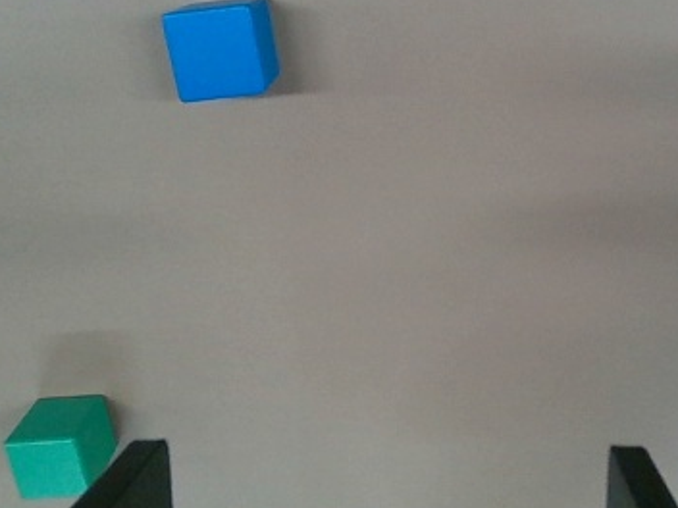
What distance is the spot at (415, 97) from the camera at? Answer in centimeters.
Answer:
approximately 45.5 cm
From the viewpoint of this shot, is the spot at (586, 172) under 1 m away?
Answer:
yes
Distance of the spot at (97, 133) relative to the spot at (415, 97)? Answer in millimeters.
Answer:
approximately 200 mm
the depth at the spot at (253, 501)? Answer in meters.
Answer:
approximately 0.602 m
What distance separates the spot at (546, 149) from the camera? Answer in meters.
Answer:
approximately 0.461 m
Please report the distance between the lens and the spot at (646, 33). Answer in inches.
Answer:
approximately 16.7 in
